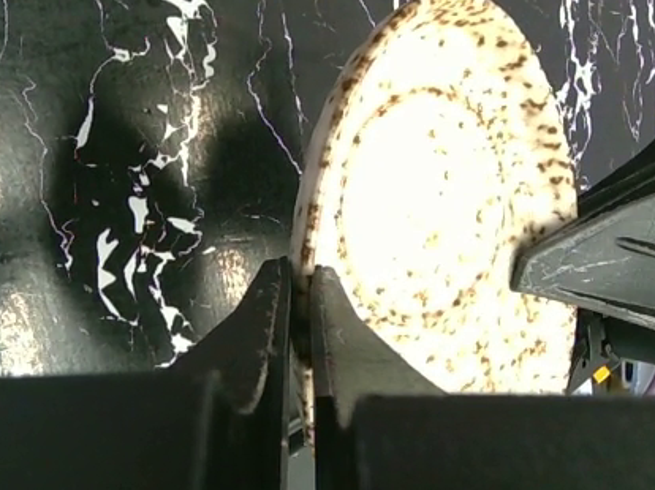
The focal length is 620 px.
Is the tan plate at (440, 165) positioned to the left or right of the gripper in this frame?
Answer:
Right.
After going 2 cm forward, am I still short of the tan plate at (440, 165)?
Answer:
Yes.
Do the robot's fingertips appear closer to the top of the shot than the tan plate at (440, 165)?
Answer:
No.
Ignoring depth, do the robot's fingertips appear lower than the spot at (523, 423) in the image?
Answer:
No.
